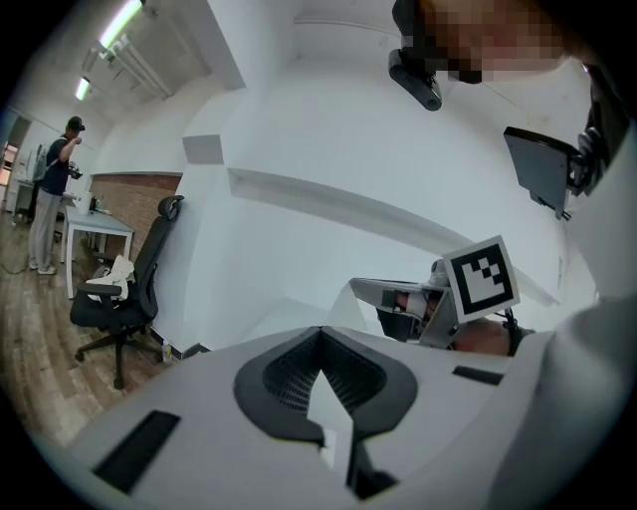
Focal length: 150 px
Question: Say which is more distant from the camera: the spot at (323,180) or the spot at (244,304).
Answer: Of the spot at (323,180) and the spot at (244,304), the one sitting further away is the spot at (244,304).

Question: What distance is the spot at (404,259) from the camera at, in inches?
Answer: The distance between the lens and the spot at (404,259) is 39.1 inches.

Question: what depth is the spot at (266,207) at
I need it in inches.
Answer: Measured from the camera, the spot at (266,207) is 40.3 inches away.

